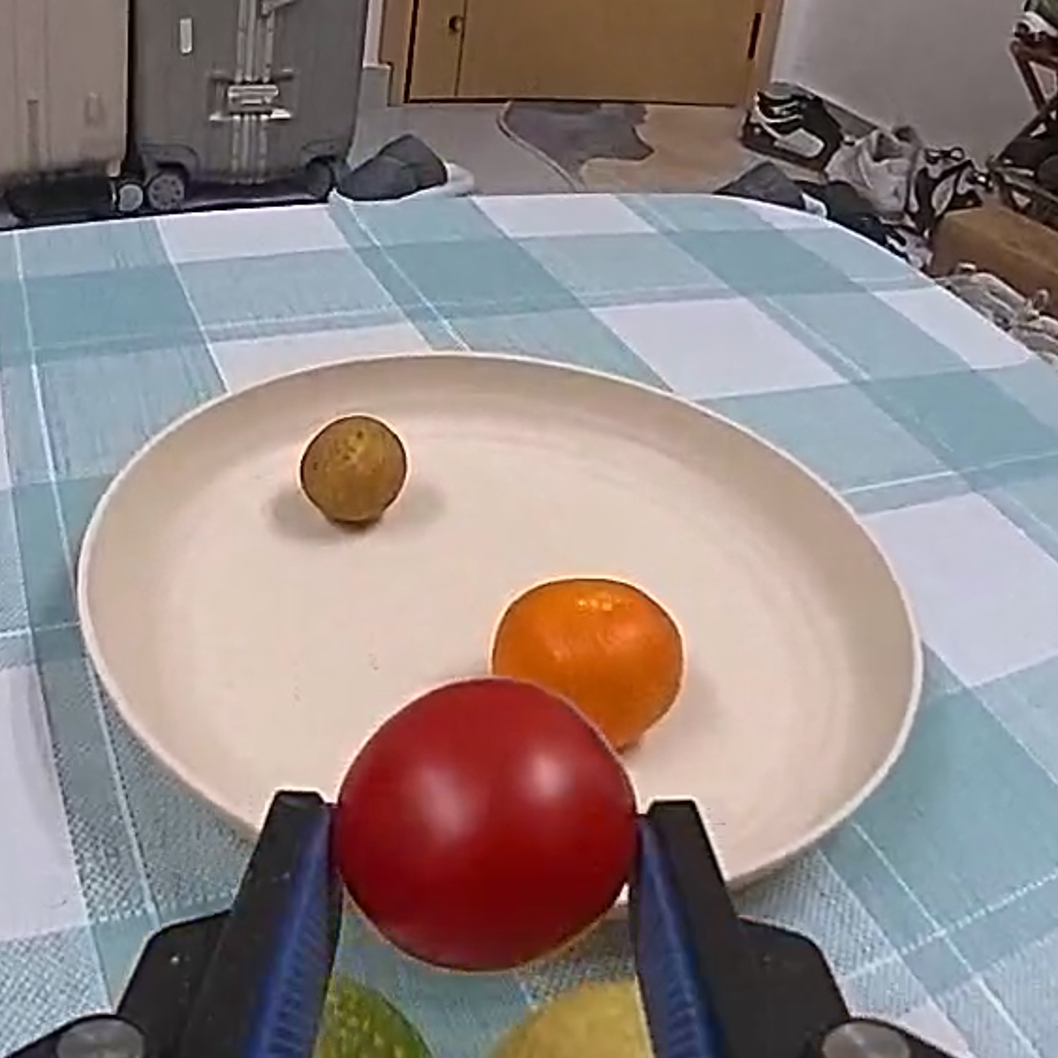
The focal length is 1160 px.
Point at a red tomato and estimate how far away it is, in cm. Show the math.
Position in the image: (489, 824)
Opposite edges: (373, 919), (596, 733)
Size in pixels = √((596 - 373)² + (919 - 733)²) = 290 px
Actual size ≈ 3.1 cm
Distance from the camera = focal length · actual size / size in pixels = 1160 · 3.1 / 290 = 12.4 cm
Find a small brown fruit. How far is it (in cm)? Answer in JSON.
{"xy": [352, 466], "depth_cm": 34.9}
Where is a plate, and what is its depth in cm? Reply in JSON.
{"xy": [258, 636], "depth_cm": 31.9}
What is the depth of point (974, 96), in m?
2.241
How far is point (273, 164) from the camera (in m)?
1.865
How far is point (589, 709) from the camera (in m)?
0.285
